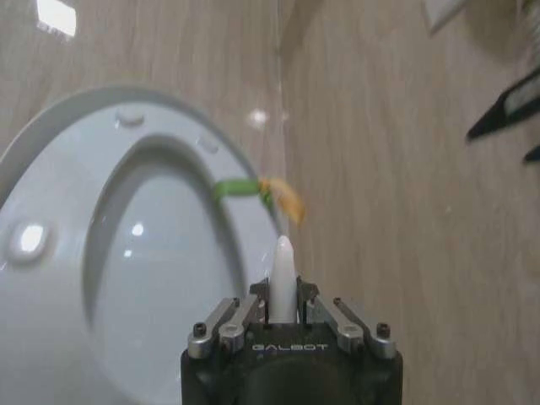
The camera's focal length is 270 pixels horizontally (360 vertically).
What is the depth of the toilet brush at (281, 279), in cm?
19.4
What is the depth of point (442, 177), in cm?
56.5
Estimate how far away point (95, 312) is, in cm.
34.4
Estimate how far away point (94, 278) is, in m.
0.354
